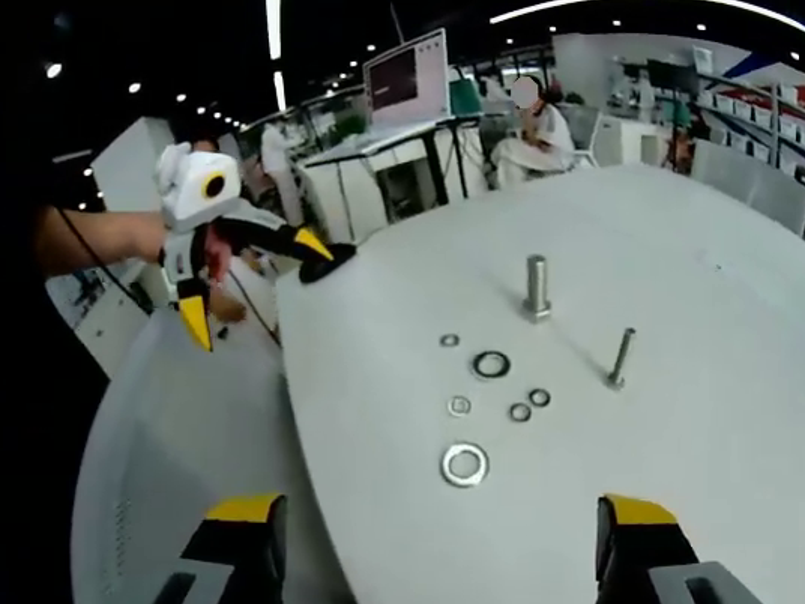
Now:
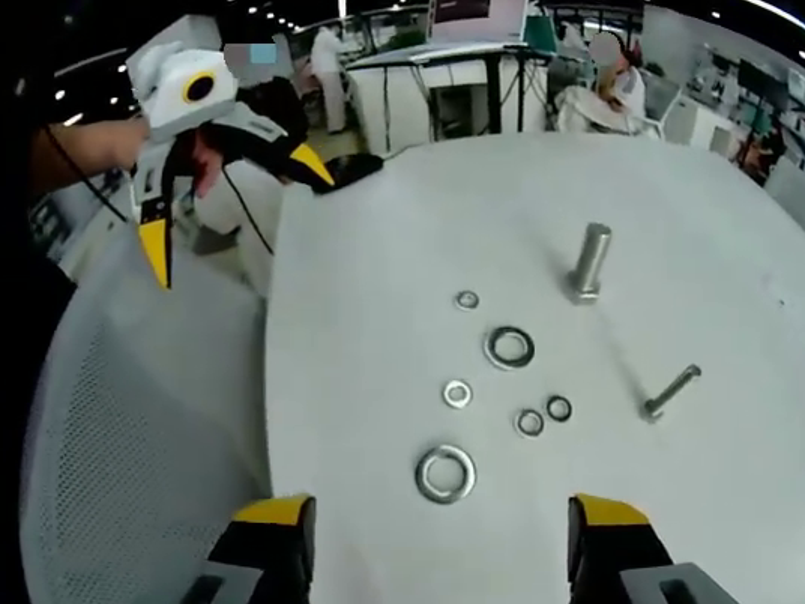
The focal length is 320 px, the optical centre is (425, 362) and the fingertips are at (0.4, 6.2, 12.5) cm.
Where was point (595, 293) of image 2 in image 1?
[548, 310]
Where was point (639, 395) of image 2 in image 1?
[602, 373]
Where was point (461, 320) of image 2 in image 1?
[449, 355]
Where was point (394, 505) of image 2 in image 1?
[425, 501]
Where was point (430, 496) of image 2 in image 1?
[454, 484]
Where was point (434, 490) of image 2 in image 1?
[457, 479]
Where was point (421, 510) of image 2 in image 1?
[448, 496]
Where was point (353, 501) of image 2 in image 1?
[392, 507]
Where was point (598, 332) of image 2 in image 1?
[558, 337]
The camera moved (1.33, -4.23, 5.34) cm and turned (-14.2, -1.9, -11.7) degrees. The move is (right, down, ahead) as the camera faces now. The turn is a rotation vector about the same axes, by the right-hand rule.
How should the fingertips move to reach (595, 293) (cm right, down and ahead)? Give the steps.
Match in image 1: (548, 310)
Lens distortion: too large to triangulate
Depth: about 22.0 cm
Right of the camera: about 13.2 cm
Down from the camera: about -5.3 cm
From the fingertips = (right, down, depth) - fingertips = (13.2, -5.3, 22.0) - (0.4, 6.2, 12.5) = (12.8, -11.5, 9.5) cm
Between the fingers? no
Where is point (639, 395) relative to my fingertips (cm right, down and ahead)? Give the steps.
Match in image 1: (602, 373)
Lens distortion: large, but it has little effect on this depth
With the camera's turn undone = (602, 373) rotated by (14.2, 1.9, 11.7) degrees = (620, 331)
Disparity in y = 331 - 395 = -64 px
Pixels from centre = 331 - 362 = -31 px
Depth = (focal length * move down - pixels from centre * move ahead) / disparity = (320 * (-4.23) - (-31) * 5.34) / (-64) = (-1353.6 - (-165.54)) / (-64) = -1188.06 / (-64) = 18.6 cm
Right of the camera: about 14.8 cm
Down from the camera: about 2.3 cm
From the fingertips = (right, down, depth) - fingertips = (14.8, 2.3, 18.6) - (0.4, 6.2, 12.5) = (14.4, -3.9, 6.1) cm
Between the fingers? no
